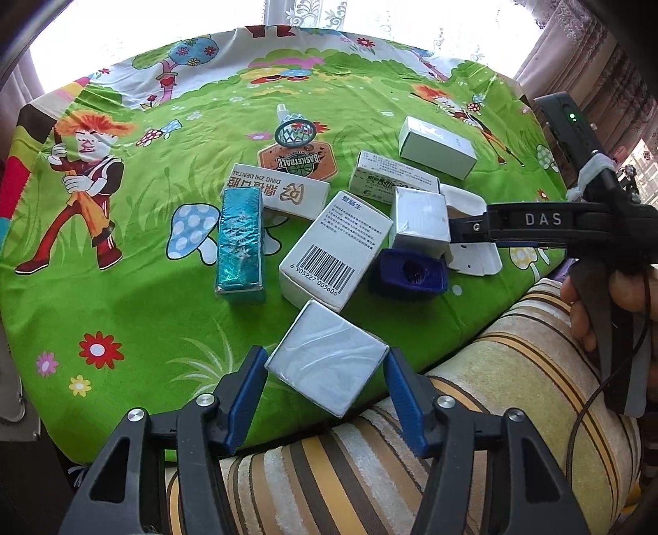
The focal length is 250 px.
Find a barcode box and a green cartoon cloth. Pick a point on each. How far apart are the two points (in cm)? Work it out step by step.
Barcode box: pixel (333, 247), depth ≈ 13.9 cm
Green cartoon cloth: pixel (136, 296), depth ≈ 14.9 cm
Offset across the image ≈ 14.7 cm
Depth offset = 14.9 - 13.9 = 1.0 cm
Total distance = √(offset across the image² + depth offset²) = √(14.7² + 1.0²) = 14.7 cm
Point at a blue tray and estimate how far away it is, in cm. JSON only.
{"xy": [411, 274], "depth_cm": 16.4}
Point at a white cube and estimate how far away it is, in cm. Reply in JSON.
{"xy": [420, 220], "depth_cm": 16.8}
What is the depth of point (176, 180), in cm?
19.4
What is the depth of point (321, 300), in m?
0.128
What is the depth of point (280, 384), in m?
0.146
